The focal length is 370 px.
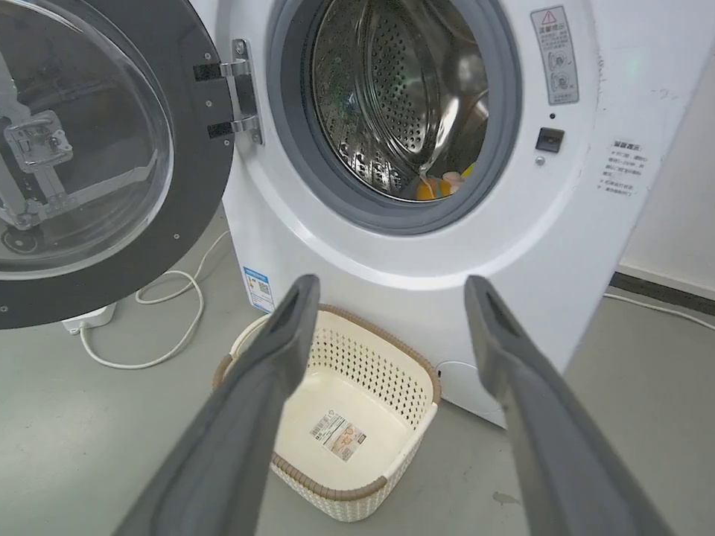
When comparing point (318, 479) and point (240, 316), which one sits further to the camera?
point (240, 316)

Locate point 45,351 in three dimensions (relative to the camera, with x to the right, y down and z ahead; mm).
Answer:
(-666, 178, 804)

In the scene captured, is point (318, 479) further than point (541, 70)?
Yes

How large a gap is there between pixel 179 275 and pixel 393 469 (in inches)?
31.88

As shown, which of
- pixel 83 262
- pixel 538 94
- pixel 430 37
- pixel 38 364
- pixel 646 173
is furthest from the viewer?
pixel 38 364

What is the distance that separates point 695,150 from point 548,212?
0.589m

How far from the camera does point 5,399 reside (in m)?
0.705

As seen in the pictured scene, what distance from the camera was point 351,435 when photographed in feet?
2.022

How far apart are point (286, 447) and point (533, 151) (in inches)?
22.02

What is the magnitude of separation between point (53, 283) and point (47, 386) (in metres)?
0.407

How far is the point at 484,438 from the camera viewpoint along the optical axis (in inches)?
23.86

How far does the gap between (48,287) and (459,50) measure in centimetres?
76.4

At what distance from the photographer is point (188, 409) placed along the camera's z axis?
2.199 feet

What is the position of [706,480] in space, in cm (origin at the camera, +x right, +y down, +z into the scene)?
(55.5, 34.1, 52.2)

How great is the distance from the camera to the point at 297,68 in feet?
1.678

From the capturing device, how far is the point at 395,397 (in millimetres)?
626

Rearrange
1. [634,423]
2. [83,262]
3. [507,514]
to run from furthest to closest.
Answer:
[634,423] > [507,514] > [83,262]

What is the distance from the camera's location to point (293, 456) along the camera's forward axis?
0.589 meters

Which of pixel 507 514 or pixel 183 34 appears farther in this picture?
pixel 507 514

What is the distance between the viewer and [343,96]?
2.573 feet

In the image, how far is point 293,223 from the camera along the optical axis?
62.2 cm

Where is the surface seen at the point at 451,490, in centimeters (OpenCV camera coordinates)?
(14.3, 33.9, 54.5)

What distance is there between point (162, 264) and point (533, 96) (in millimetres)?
526
